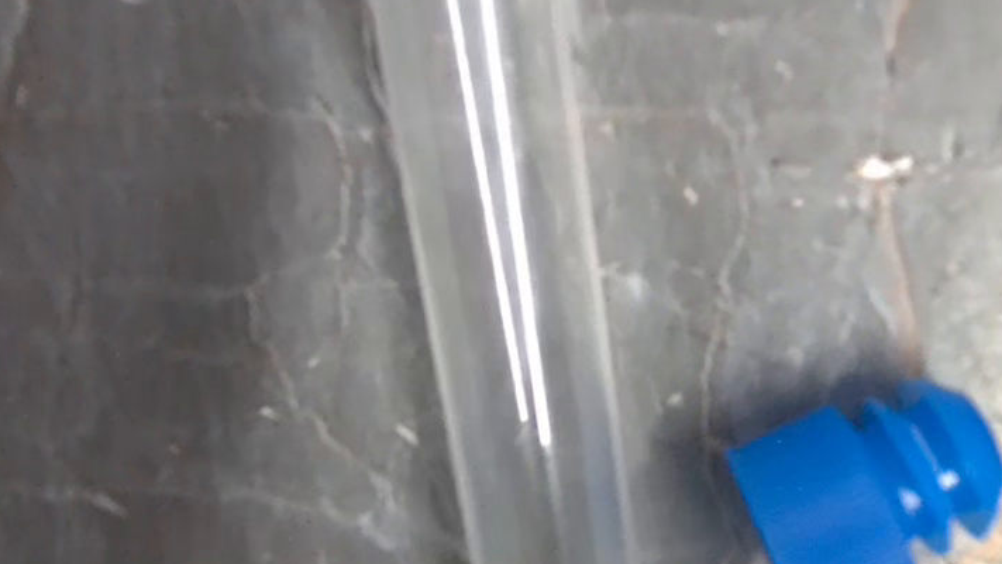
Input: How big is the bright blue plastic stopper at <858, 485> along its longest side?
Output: about 2.0cm
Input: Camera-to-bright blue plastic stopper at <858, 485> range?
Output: about 7.5cm
